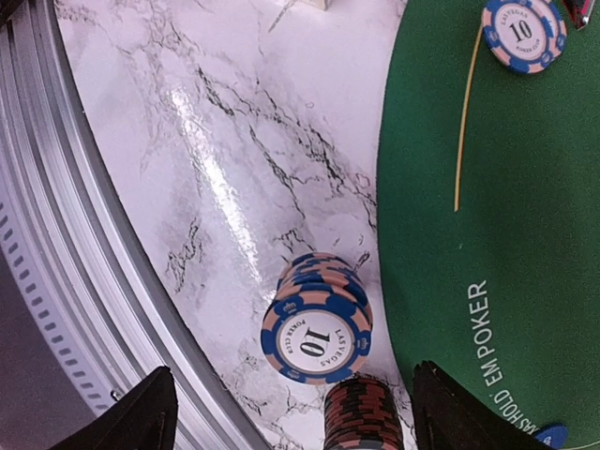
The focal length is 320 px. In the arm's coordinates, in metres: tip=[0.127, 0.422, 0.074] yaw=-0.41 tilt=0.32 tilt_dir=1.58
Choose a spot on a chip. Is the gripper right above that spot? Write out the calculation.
Chip: pixel (315, 333)
Going straight down, the gripper lands at: (301, 356)
Gap right in the image ~ 0.004 m
Gap up in the image ~ 0.011 m
Image right, in the arm's axes = (cos(yaw), sin(yaw)) = (cos(-0.41), sin(-0.41)) = (0.917, -0.399)
Image up, in the arm's axes = (-sin(yaw), cos(yaw)) = (0.399, 0.917)
Move = gap right * image right + gap up * image up = 0.004 * (0.917, -0.399) + 0.011 * (0.399, 0.917) = (0.008, 0.008) m
New position = tip + move = (0.127, 0.422) + (0.008, 0.008) = (0.135, 0.430) m
Distance to move = sqrt(0.008**2 + 0.008**2) = 0.011 m
Lined up (within 0.02 m)? 0.011 < 0.02, so yes
